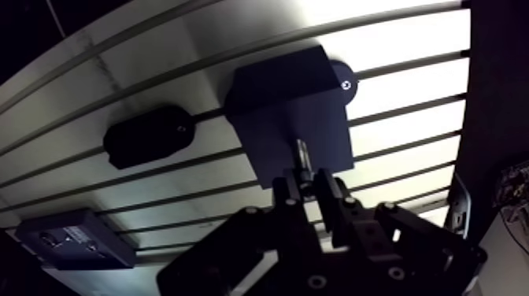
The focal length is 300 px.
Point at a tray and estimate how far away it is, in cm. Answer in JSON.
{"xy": [74, 238], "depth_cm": 42.7}
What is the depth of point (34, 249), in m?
0.43
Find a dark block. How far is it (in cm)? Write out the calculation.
Position in the image: (287, 102)
Edge pixels: (235, 130), (346, 104)
Size in the image = sqrt((346 - 235)**2 + (130 - 104)**2) = 114 px
Actual size ~ 7.5 cm
Depth = focal length * actual size / size in the image = 300 * 7.5 / 114 = 19.7 cm
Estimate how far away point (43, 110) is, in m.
0.27
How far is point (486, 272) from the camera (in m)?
2.03
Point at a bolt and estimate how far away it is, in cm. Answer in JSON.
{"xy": [301, 155], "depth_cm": 19.4}
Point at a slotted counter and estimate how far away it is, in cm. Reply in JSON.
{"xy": [393, 48], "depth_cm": 22.8}
